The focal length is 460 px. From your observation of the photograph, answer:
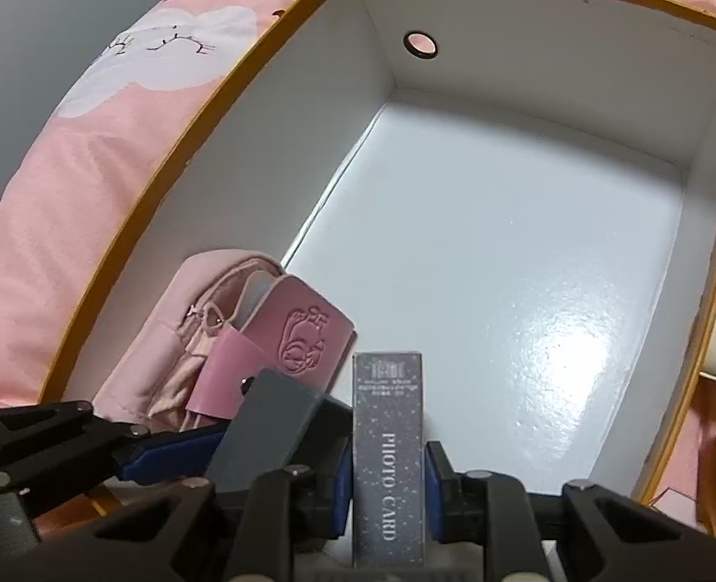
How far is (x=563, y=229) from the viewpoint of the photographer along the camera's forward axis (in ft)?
0.81

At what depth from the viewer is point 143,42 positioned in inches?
13.02

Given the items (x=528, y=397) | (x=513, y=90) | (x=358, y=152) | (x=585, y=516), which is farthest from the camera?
(x=358, y=152)

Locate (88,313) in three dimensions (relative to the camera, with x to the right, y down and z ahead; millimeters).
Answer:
(-120, 7, 184)

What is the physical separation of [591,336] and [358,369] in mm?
142

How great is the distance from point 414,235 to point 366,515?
7.16 inches

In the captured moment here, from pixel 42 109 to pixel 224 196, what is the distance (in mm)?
1081

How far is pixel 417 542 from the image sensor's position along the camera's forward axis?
4.72 inches

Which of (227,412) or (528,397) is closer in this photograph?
(227,412)

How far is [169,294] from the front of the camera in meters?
0.21

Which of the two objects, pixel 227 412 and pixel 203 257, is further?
pixel 203 257

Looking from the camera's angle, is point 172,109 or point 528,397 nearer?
point 528,397

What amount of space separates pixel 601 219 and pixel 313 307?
169 millimetres

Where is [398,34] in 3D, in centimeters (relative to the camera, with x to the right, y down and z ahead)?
(2.4, -16.7, 27.0)

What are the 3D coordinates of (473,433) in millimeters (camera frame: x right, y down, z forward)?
(58, 71, 223)

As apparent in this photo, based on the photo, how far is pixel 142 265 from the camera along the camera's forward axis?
0.20 m

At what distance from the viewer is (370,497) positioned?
127mm

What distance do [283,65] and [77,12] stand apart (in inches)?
44.34

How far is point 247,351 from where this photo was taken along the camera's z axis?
195 mm

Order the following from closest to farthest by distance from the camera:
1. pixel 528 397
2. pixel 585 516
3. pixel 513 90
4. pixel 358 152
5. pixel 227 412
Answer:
1. pixel 585 516
2. pixel 227 412
3. pixel 528 397
4. pixel 513 90
5. pixel 358 152

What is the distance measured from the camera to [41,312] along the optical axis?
0.21 m

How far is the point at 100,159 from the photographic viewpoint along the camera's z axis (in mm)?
252

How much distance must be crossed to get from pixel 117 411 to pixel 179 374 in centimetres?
3.4
